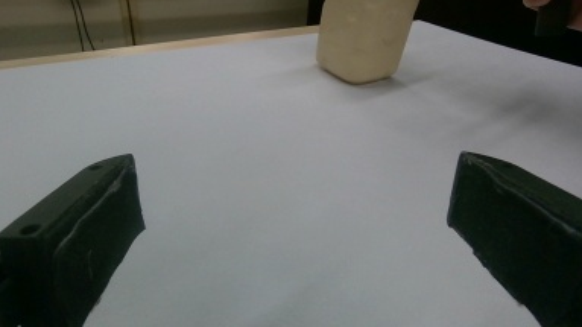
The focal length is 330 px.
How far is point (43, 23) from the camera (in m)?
1.22
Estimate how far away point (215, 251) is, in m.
0.18
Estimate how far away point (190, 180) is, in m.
0.23
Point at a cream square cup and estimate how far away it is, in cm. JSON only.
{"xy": [370, 6], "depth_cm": 32.8}
